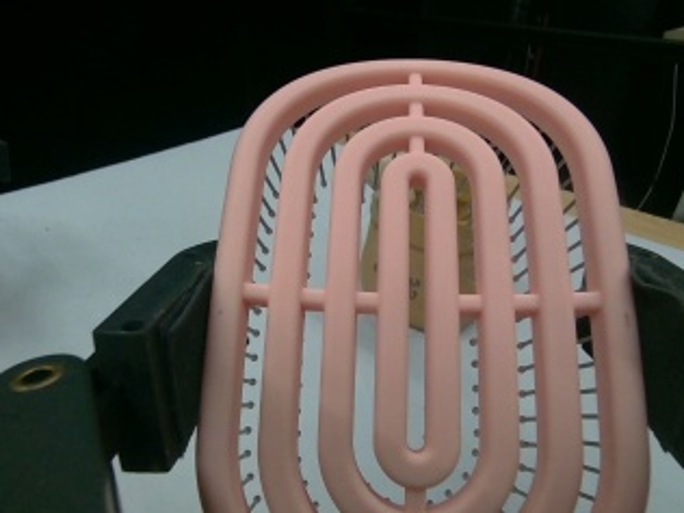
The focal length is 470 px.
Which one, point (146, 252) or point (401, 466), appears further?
point (146, 252)

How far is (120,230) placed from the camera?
38.4 cm

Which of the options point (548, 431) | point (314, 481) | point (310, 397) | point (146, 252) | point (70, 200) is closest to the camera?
point (548, 431)

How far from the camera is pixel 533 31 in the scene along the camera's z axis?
39.33 inches

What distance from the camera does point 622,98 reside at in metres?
1.394

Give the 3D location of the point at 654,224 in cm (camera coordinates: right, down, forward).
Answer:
(28.9, -3.0, 41.5)

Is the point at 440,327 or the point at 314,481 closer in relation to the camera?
the point at 440,327

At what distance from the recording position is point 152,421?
0.213 feet

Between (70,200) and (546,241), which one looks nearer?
(546,241)

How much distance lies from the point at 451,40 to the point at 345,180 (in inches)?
58.67

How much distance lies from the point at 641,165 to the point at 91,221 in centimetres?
160.7

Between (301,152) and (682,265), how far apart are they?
35.6cm

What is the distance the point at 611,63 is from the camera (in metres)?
1.411

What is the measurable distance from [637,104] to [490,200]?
167.3cm

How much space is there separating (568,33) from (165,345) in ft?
3.699

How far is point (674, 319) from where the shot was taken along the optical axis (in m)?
0.065

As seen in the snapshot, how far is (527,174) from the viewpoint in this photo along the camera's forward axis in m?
0.078

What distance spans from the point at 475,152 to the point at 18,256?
0.376 meters

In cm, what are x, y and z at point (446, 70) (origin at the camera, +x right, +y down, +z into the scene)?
(2.1, -3.6, 9.0)

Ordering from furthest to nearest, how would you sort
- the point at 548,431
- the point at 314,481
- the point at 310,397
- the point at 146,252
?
the point at 146,252 > the point at 310,397 > the point at 314,481 > the point at 548,431

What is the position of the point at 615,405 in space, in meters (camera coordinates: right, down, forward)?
(0.042, 0.023, 0.068)

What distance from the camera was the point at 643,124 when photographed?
4.638 feet

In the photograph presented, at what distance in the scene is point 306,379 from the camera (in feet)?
0.822
